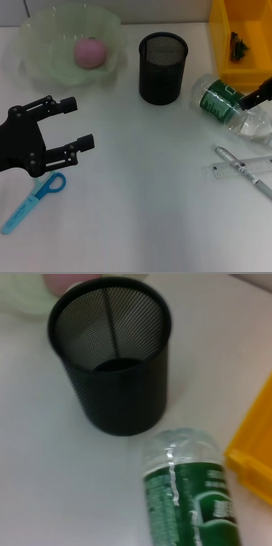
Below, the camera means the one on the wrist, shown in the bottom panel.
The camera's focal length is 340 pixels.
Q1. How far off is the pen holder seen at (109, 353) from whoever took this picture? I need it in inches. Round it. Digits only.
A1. 13

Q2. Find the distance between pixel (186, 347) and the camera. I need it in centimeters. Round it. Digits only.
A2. 34

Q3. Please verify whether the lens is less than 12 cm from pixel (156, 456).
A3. nope

